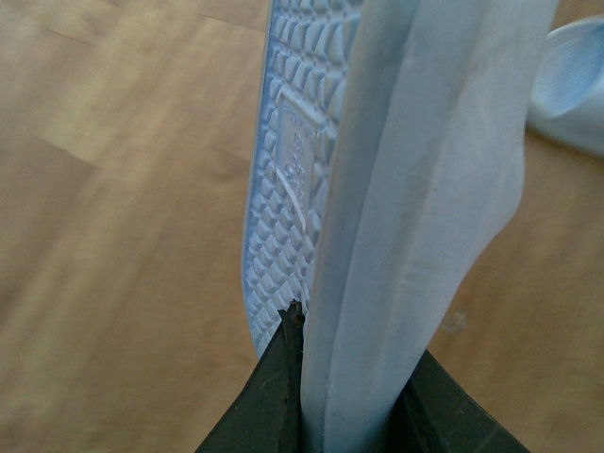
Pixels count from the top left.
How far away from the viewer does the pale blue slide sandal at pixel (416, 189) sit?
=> 5.7 centimetres.
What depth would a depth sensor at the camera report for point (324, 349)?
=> 6.4 centimetres.
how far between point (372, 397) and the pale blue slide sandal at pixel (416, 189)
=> 3.6 centimetres.
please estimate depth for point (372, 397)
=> 6.5 centimetres.
